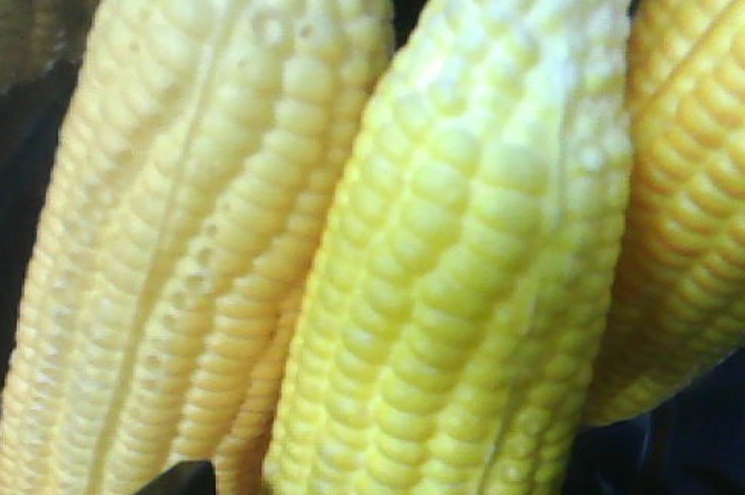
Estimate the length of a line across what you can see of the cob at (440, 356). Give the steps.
Actual size ≈ 4.3 cm
Opposite edges: (300, 321), (583, 393)
Size in pixels = √((583 - 300)² + (393 - 321)²) = 292 px
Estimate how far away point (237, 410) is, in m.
0.130
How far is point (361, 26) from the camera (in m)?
0.100
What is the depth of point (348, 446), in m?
0.108
